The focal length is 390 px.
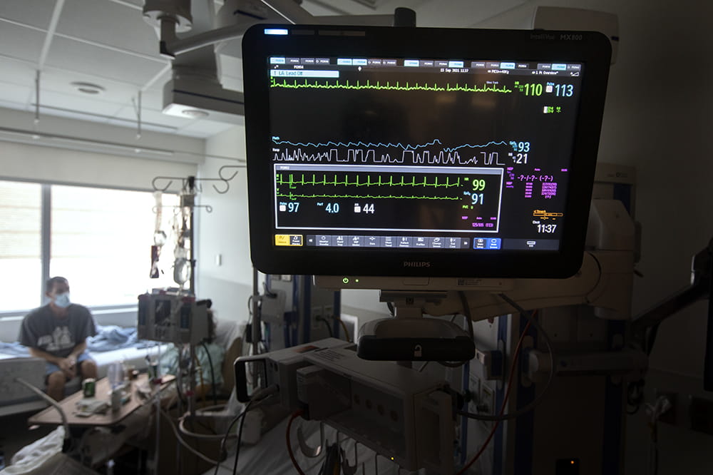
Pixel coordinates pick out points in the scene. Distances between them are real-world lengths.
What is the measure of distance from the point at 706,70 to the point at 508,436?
4.81 feet

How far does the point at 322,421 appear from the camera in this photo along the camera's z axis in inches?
38.1

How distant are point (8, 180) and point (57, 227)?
73cm

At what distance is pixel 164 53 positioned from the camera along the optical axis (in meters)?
1.37

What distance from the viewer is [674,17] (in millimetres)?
1479

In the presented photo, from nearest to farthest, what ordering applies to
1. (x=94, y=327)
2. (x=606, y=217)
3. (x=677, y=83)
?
(x=606, y=217), (x=677, y=83), (x=94, y=327)

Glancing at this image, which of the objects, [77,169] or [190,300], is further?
[77,169]

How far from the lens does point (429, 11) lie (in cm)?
204

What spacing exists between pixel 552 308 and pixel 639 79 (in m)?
1.07

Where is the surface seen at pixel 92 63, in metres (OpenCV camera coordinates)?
(-2.02, -1.33, 2.96)

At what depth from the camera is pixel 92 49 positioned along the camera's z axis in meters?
2.71

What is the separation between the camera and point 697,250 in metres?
1.42

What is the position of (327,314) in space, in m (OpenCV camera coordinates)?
(-0.19, 0.52, 2.59)

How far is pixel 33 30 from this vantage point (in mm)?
2469

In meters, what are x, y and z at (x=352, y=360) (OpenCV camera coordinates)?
(-0.01, 0.31, 0.97)

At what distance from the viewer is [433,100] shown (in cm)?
69

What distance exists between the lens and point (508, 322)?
1.24m

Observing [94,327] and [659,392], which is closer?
[659,392]

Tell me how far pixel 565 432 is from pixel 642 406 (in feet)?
1.79

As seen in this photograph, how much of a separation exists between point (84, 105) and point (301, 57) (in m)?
4.66

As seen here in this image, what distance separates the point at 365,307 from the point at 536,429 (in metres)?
1.59

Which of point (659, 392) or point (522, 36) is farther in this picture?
point (659, 392)

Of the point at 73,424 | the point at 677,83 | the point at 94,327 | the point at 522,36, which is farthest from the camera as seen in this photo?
the point at 94,327
